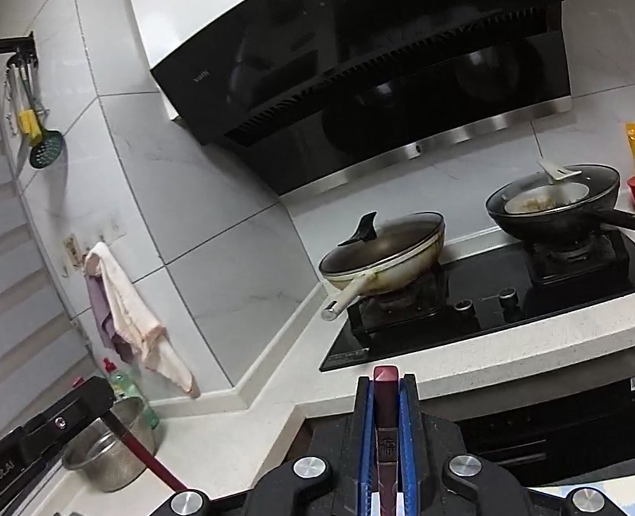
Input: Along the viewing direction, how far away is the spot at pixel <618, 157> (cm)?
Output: 87cm or so.
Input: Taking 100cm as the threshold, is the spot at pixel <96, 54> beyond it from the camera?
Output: No.
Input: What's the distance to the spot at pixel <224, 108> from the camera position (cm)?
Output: Looks like 87cm.
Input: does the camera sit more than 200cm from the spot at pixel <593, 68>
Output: No.
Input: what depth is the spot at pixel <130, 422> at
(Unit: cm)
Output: I'd say 83cm.
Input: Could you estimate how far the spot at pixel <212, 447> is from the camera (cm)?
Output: Approximately 74cm.
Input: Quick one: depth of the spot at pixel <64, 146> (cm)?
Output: That's 78cm.
